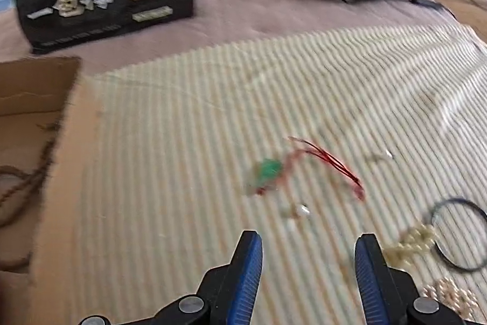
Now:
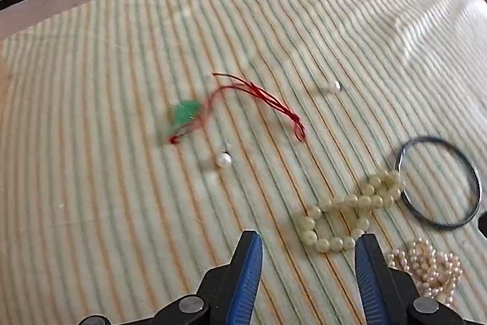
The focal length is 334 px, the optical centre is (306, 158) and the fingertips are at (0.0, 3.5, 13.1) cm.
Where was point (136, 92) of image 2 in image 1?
[225, 146]
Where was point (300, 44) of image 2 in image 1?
[359, 115]
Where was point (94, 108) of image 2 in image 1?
[189, 155]
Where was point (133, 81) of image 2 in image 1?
[222, 137]
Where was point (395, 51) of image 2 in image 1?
[434, 123]
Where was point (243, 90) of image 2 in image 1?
[315, 154]
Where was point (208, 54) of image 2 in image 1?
[284, 119]
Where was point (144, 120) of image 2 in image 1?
[234, 171]
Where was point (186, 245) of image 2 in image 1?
[272, 276]
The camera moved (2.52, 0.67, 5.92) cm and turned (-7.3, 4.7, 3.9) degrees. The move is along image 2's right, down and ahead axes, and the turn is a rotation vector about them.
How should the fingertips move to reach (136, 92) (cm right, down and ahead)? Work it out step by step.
In image 1: (225, 146)
Lens distortion: too large to triangulate
Depth by eye ≈ 20.1 cm
Right of the camera ≈ -11.4 cm
Down from the camera ≈ -4.4 cm
Offset = (right, down, depth) - fingertips = (-11.4, -4.4, 20.1) - (0.0, 3.5, 13.1) = (-11.4, -7.9, 7.0) cm
If I closed now, would that point be between the fingertips? no
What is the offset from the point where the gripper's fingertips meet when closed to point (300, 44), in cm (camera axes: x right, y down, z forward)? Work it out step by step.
In image 1: (359, 115)
Lens distortion: small
With the camera's turn undone = (359, 115) rotated by (7.3, -4.7, -3.9) degrees = (328, 69)
Shift in x = 328 - 300 = 28 px
Pixels from centre = 328 - 306 = 22 px
Depth = (focal length · move right - pixels from centre · move ahead) / shift = (334 · 2.52 - 22 · 5.92) / 28 = (841.68 - 130.24) / 28 = 711.44 / 28 = 25.4 cm
Right of the camera ≈ -0.5 cm
Down from the camera ≈ -9.0 cm
Offset = (right, down, depth) - fingertips = (-0.5, -9.0, 25.4) - (0.0, 3.5, 13.1) = (-0.5, -12.5, 12.3) cm
If I closed now, would that point be between the fingertips? no
